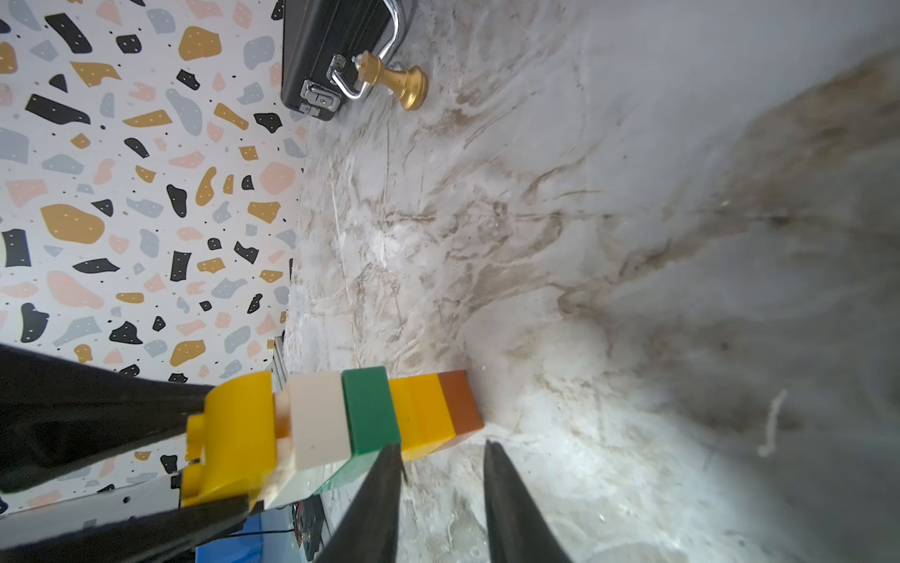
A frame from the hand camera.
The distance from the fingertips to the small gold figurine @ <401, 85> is twenty-three centimetres.
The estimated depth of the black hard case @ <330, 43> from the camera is thirty-one centimetres.
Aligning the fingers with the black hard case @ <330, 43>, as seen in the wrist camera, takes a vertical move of fourteen centimetres up.
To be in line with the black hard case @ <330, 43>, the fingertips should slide eleven centimetres to the left.
